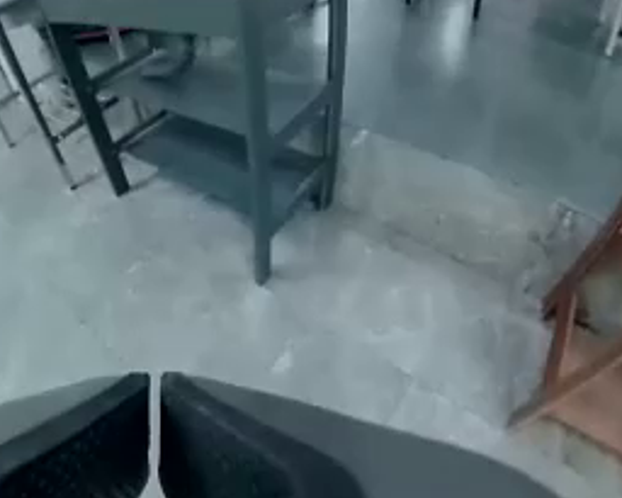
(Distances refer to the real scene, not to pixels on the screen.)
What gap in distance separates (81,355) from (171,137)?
0.755 m

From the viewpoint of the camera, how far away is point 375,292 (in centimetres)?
104.0

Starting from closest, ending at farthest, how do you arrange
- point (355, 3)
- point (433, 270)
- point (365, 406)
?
1. point (365, 406)
2. point (433, 270)
3. point (355, 3)

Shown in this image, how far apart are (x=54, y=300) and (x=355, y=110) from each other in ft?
3.444

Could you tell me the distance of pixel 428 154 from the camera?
93.8 centimetres

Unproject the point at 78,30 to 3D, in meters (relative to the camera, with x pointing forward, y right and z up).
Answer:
(1.347, -1.052, 1.081)

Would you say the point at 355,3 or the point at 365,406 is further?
the point at 355,3

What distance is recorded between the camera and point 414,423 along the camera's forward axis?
845 mm

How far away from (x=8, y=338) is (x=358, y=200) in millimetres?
1132

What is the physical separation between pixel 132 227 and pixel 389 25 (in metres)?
1.307

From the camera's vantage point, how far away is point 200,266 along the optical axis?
3.424 ft

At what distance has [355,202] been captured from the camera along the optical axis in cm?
117.8

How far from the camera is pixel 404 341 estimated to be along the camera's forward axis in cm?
96.2

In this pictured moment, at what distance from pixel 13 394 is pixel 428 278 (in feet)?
3.820

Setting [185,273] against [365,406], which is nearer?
[365,406]

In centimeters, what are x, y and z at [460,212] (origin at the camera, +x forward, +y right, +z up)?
(100.7, 39.1, 8.7)

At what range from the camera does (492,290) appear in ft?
3.494

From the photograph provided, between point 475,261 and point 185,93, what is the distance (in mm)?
909

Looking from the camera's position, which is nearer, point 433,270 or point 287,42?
point 433,270

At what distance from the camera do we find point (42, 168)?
1.265 meters

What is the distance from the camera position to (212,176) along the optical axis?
102.2 cm

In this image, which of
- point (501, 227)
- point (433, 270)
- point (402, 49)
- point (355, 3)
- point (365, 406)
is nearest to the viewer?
point (365, 406)

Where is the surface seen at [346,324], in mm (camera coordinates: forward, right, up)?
(977, 92, -188)
